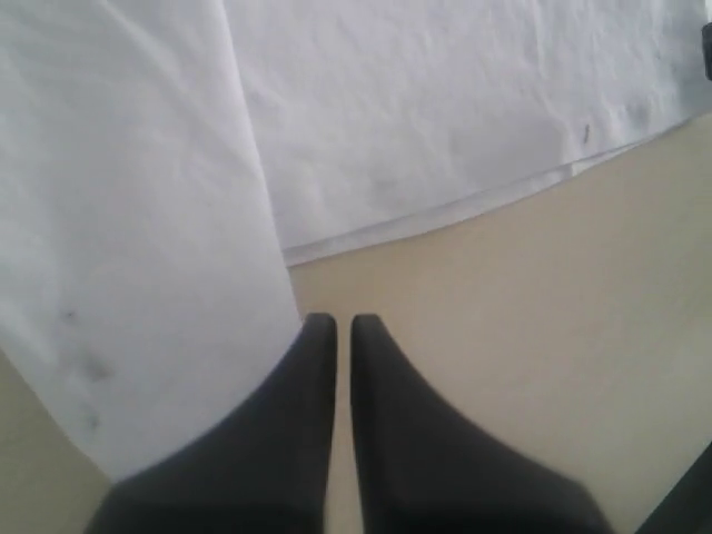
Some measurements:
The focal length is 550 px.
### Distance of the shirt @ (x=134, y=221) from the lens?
about 0.180 m

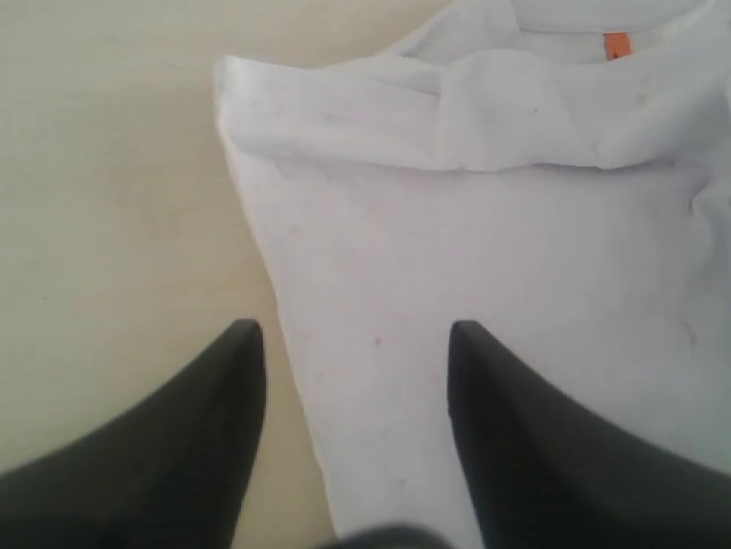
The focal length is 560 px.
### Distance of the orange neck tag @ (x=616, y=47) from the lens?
about 0.333 m

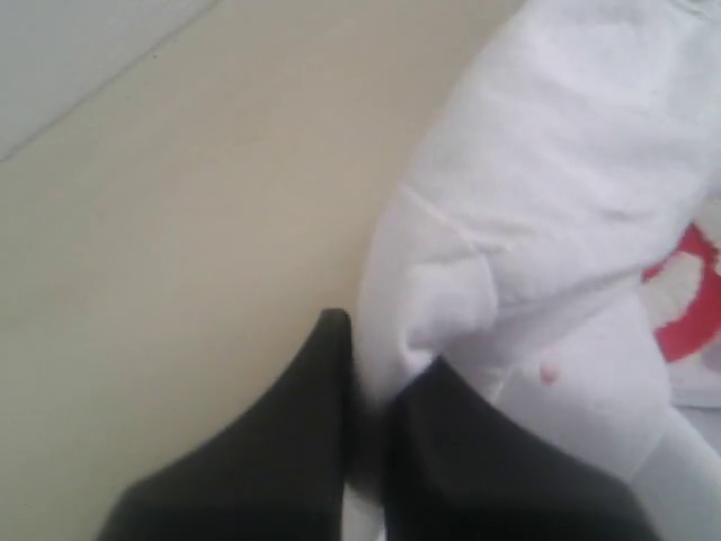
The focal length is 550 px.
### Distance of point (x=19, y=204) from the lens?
about 0.311 m

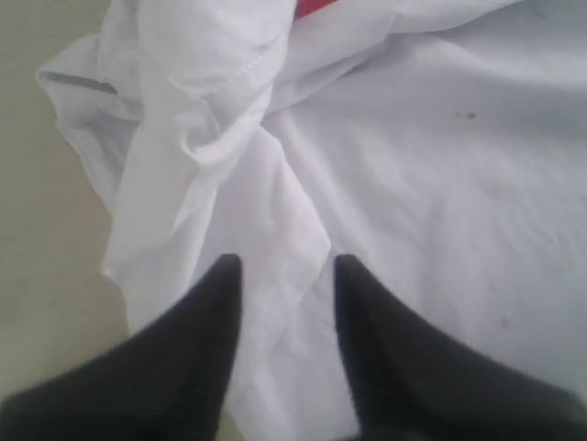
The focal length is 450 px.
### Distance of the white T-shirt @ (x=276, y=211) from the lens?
about 0.244 m

